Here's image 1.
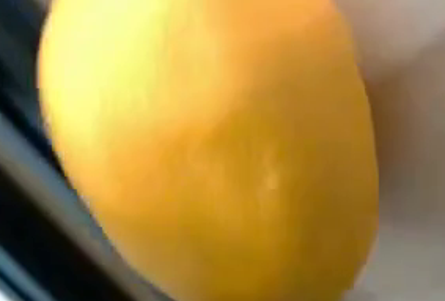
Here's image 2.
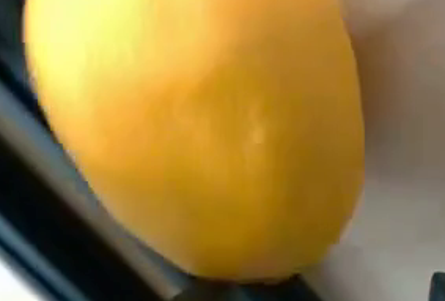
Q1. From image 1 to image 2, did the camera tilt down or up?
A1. Down.

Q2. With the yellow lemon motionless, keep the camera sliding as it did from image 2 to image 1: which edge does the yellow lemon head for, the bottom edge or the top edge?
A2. The bottom edge.

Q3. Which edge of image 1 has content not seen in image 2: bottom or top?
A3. Top.

